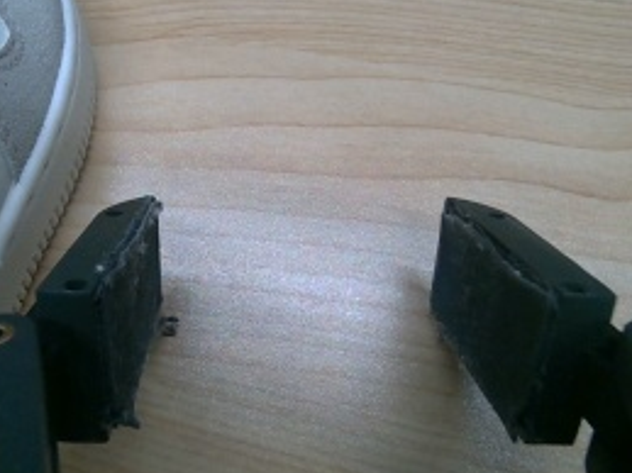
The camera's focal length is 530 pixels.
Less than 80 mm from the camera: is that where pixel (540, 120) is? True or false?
False
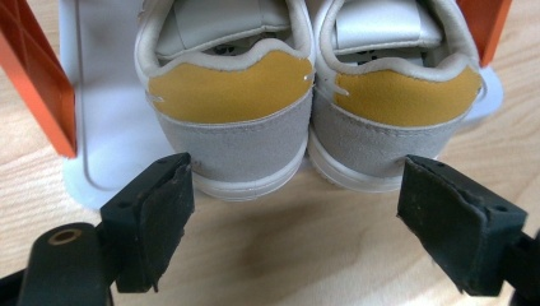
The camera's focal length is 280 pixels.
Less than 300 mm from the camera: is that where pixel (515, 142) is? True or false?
True
